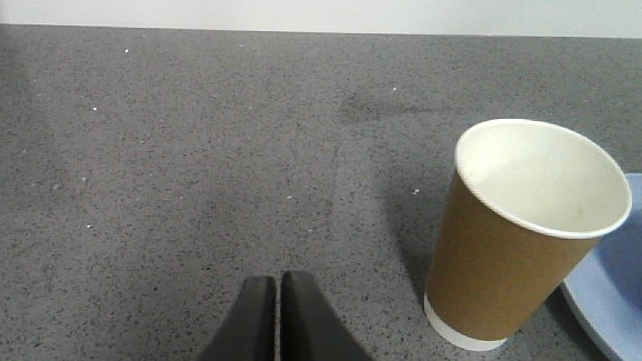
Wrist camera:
To shove the plate near (603, 287) toward the middle of the image, which side of it do you press on, right or left?

right

For the cup to be kept by the crop, which half of the frame should be trimmed off, right or left?

left

